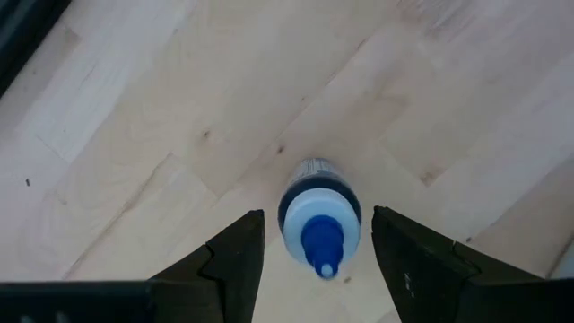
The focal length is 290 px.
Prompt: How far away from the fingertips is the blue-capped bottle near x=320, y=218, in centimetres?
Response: 0.8

